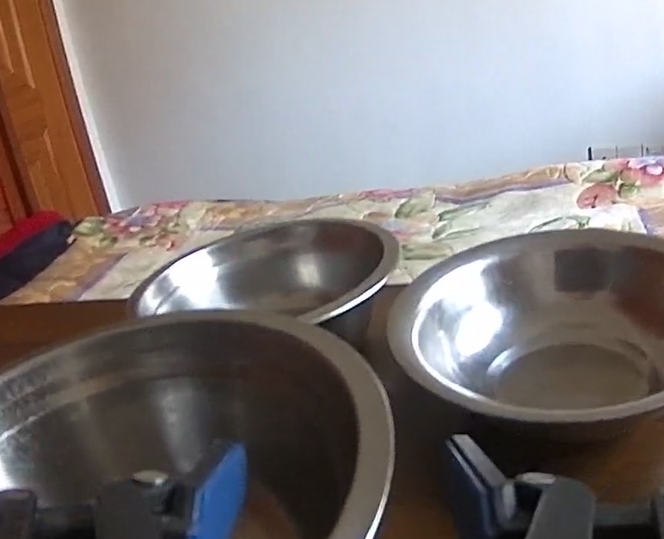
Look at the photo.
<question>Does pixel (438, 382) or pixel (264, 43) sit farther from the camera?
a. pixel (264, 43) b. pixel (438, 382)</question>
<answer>a.</answer>
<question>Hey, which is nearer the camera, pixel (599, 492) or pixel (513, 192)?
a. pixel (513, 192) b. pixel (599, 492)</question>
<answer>b.</answer>
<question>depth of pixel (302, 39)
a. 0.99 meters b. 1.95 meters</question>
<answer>b.</answer>
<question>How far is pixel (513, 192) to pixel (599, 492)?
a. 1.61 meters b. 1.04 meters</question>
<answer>b.</answer>
